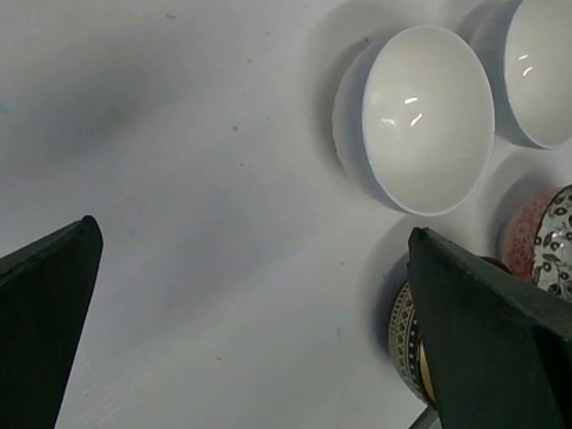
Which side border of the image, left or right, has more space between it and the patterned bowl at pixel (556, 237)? left
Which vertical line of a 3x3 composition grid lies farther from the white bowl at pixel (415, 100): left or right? left
